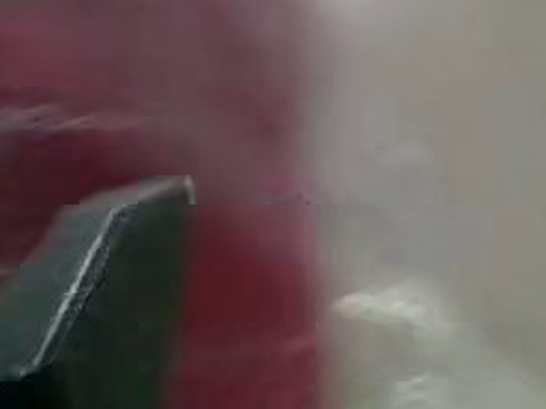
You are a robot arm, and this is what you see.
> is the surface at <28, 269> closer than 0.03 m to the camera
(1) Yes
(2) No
2
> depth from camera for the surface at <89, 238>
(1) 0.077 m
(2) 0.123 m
1
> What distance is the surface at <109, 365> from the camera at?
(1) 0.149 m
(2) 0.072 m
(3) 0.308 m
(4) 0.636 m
2
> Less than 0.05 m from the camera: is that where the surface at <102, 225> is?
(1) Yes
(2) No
2
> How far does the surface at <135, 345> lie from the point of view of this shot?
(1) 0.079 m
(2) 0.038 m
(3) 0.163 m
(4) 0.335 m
1
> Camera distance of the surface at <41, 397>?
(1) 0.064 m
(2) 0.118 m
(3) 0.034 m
1
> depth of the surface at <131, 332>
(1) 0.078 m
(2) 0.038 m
1
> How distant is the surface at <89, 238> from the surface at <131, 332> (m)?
0.011 m
